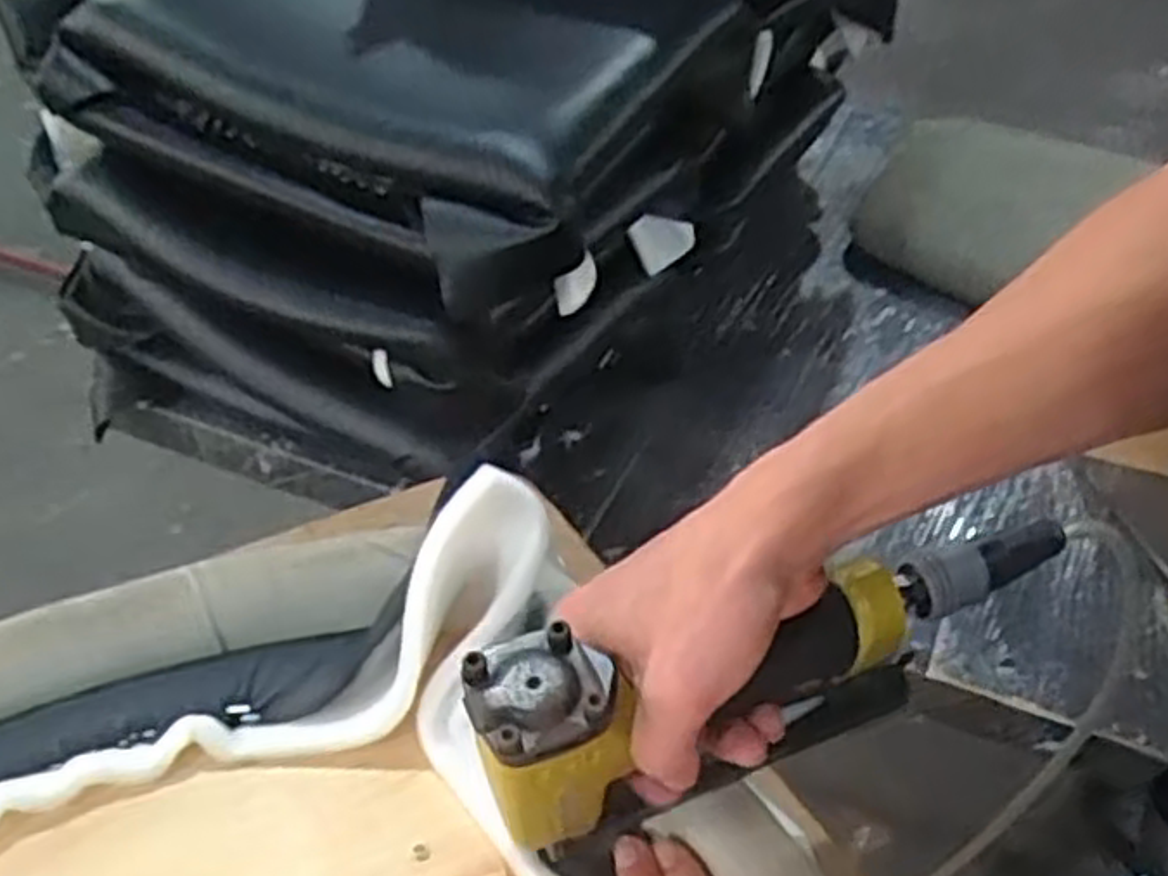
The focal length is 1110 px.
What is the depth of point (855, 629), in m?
0.422
